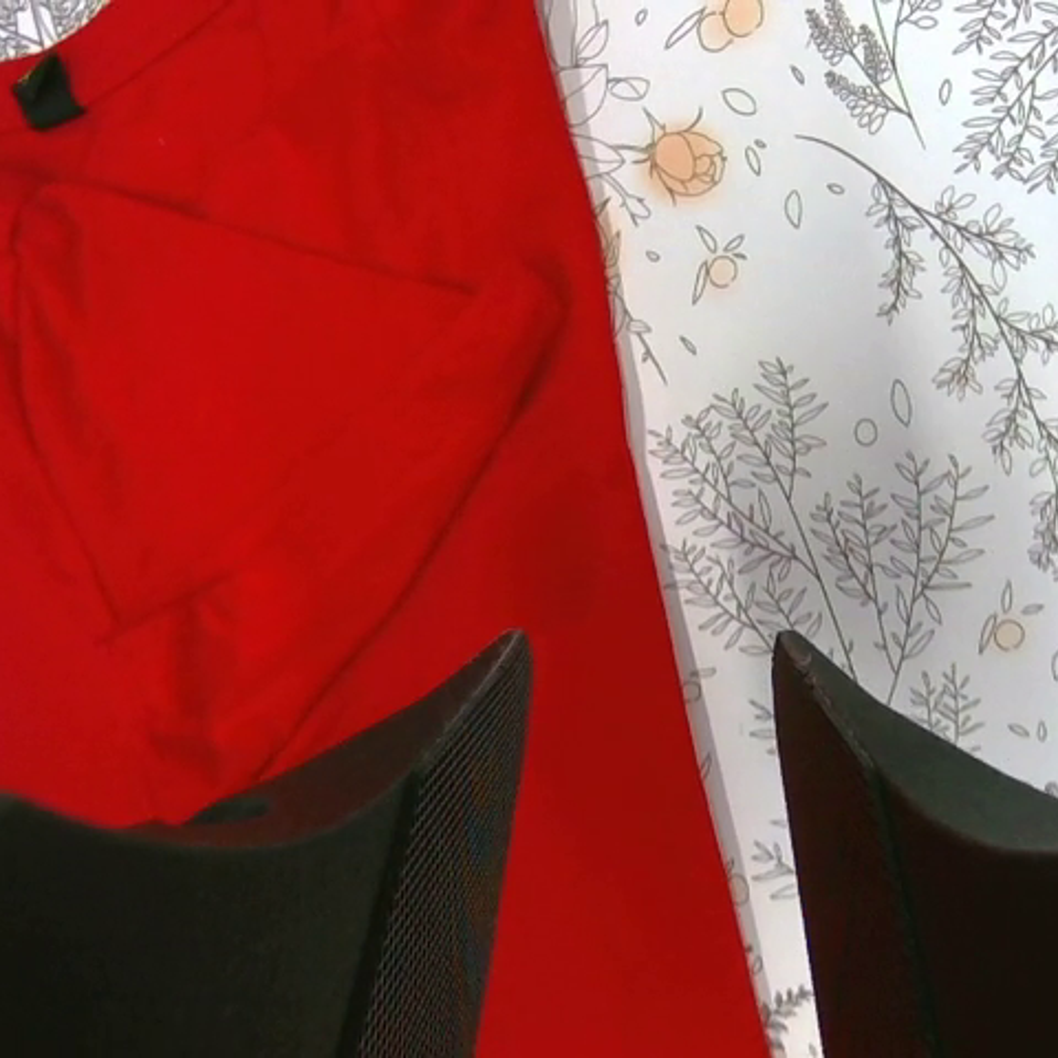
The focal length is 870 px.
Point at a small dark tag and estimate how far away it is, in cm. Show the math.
Pixel: (47, 100)
Opposite edges: (19, 106), (69, 82)
Size in the image = √((69 - 19)² + (106 - 82)²) = 55 px
Real size ≈ 1.6 cm
Depth = focal length · real size / size in the image = 870 · 1.6 / 55 = 25.3 cm
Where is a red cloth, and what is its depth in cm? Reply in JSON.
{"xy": [292, 439], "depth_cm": 23.9}
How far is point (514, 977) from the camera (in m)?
0.242
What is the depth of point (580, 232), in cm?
22.0
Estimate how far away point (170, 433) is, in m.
0.246
